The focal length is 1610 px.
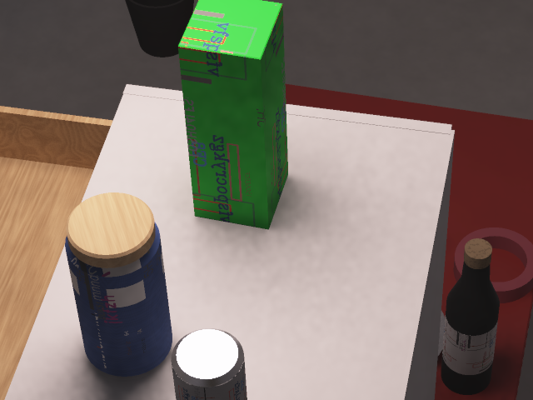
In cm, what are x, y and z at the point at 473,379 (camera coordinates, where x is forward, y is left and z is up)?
(188.8, -24.3, -21.0)

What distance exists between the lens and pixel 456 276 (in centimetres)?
202.1

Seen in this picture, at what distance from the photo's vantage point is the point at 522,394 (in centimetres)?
266.0

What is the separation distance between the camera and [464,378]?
1.887 meters

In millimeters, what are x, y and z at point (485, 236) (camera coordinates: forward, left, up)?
(2046, -279, -46)

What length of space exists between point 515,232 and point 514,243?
15 mm

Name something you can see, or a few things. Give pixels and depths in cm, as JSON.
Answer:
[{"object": "jar", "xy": [119, 283], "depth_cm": 122.8}, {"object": "box", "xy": [236, 109], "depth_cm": 132.3}]

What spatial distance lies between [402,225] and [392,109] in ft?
2.730

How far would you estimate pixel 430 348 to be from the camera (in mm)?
1582

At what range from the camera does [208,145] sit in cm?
136.4

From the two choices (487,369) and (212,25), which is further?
(487,369)

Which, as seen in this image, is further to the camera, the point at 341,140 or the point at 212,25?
the point at 341,140

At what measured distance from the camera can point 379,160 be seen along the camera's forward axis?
1.478m

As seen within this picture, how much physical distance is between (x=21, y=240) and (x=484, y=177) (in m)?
0.798

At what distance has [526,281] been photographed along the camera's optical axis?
199.4 cm

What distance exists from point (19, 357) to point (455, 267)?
727mm

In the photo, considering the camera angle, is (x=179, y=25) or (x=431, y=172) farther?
(x=179, y=25)

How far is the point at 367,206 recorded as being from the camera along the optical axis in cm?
144.0
